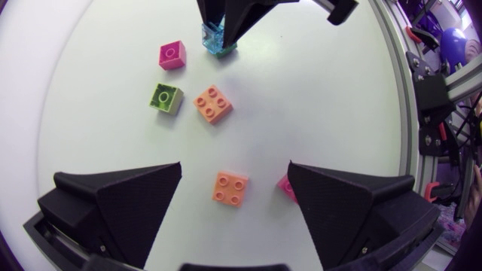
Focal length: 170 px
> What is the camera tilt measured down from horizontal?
82°
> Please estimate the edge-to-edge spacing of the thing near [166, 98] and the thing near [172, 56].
0.025 m
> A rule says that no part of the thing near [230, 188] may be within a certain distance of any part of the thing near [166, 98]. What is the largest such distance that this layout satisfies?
0.085 m
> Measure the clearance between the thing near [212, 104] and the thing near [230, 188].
0.049 m
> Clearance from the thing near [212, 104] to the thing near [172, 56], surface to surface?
0.056 m
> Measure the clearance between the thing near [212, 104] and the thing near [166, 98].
0.022 m
